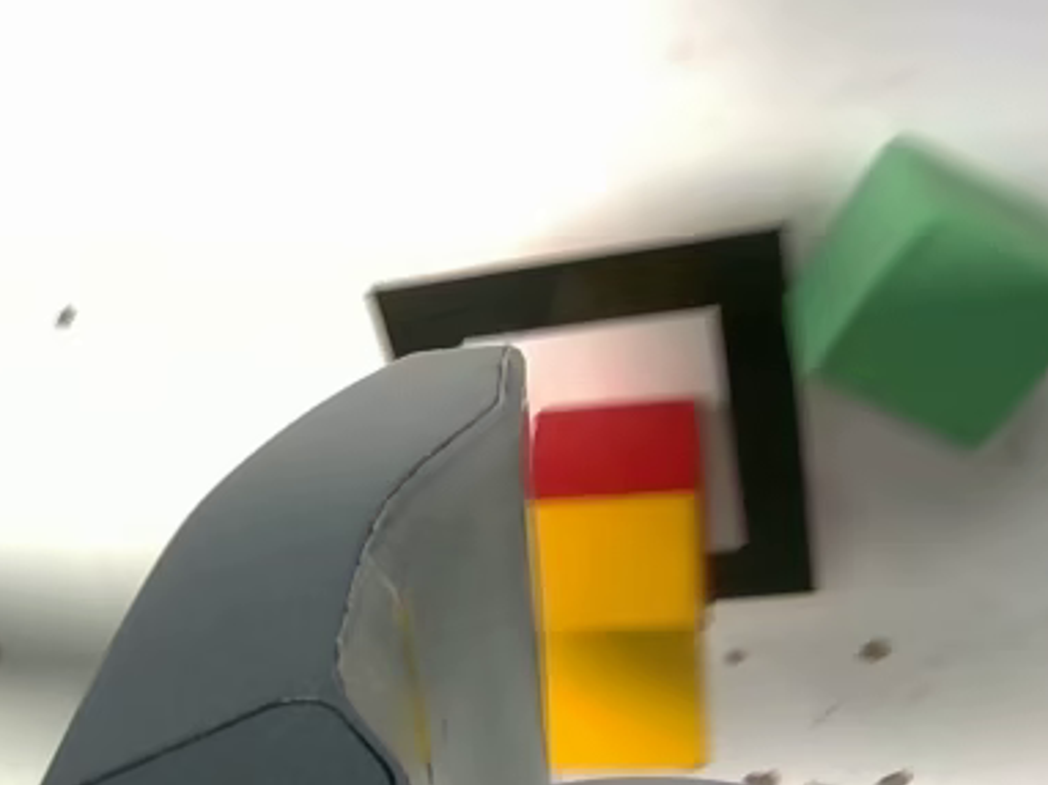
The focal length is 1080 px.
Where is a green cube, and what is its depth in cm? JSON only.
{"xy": [942, 297], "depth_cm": 19.4}
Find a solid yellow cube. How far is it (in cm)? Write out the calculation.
Location: (618, 558)
Opposite edges: (618, 498), (618, 629)
Apparent span = 629 - 498 = 131 px
True span ≈ 2.8 cm
Depth = focal length * true span / apparent span = 1080 * 2.8 / 131 = 23.1 cm
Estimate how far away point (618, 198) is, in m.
0.234
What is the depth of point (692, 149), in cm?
22.6
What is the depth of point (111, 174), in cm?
24.7
